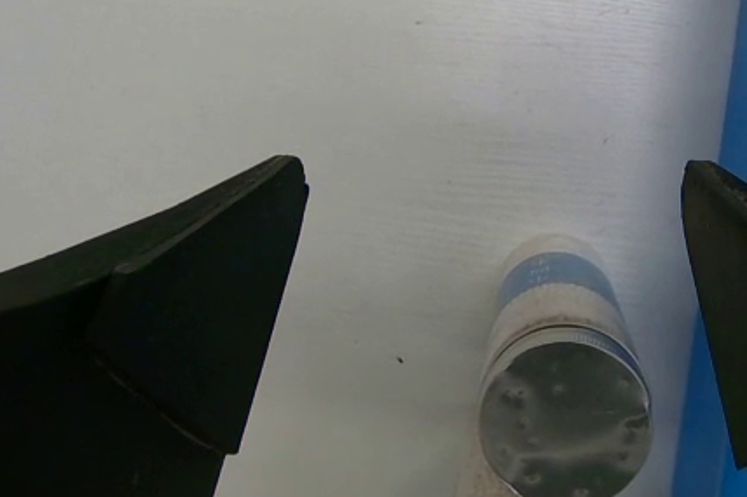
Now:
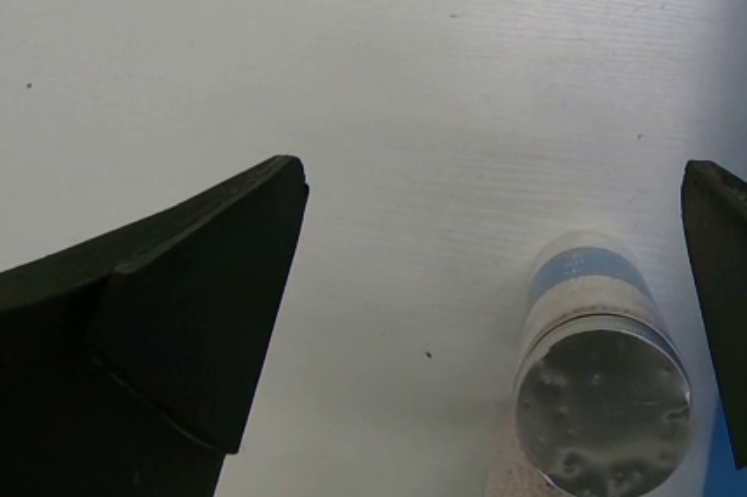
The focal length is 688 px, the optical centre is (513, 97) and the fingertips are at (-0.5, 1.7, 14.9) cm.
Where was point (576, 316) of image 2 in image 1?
[539, 327]
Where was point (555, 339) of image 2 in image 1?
[518, 350]
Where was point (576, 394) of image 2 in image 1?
[538, 405]
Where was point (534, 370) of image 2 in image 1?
[498, 381]
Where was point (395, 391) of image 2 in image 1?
[367, 396]
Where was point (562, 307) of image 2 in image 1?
[526, 317]
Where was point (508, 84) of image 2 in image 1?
[476, 90]
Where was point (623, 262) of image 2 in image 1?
[591, 267]
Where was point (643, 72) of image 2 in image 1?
[608, 76]
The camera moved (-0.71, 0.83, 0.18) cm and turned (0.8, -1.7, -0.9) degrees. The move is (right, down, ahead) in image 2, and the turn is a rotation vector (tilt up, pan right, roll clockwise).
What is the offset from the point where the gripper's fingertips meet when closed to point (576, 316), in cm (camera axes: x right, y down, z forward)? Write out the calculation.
In image 1: (539, 327)
Lens distortion: small
Without the rotation = (539, 327) rotated by (-0.8, 1.7, 0.9) degrees = (556, 339)
Shift in y = 339 − 316 = 23 px
Pixels from centre = 339 − 97 = 242 px
Depth = (focal length × move down − pixels from centre × move ahead) ÷ shift = (688 × 0.83 − 242 × 0.18) ÷ 23 = (571.04 − 43.56) ÷ 23 = 527.48 ÷ 23 = 22.9 cm
Right of the camera = (x − centre x) × depth ÷ focal length = (576 − 513) × 22.9 ÷ 688 = 2.1 cm
Down from the camera = (y − centre y) × depth ÷ focal length = (316 − 97) × 22.9 ÷ 688 = 7.3 cm
Offset = (right, down, depth) − fingertips = (2.1, 7.3, 22.9) − (-0.5, 1.7, 14.9) = (2.6, 5.6, 8.0) cm
Would closing now pinch that exact spot? no
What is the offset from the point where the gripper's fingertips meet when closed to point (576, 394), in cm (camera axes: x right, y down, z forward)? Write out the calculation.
In image 1: (538, 405)
Lens distortion: small
Without the rotation = (538, 405) rotated by (-0.8, 1.7, 0.9) degrees = (554, 418)
Shift in y = 418 − 394 = 24 px
Pixels from centre = 418 − 97 = 321 px
Depth = (focal length × move down − pixels from centre × move ahead) ÷ shift = (688 × 0.83 − 321 × 0.18) ÷ 24 = (571.04 − 57.78) ÷ 24 = 513.26 ÷ 24 = 21.4 cm
Right of the camera = (x − centre x) × depth ÷ focal length = (576 − 513) × 21.4 ÷ 688 = 2.0 cm
Down from the camera = (y − centre y) × depth ÷ focal length = (394 − 97) × 21.4 ÷ 688 = 9.2 cm
Offset = (right, down, depth) − fingertips = (2.0, 9.2, 21.4) − (-0.5, 1.7, 14.9) = (2.5, 7.5, 6.5) cm
Would closing now pinch that exact spot? no
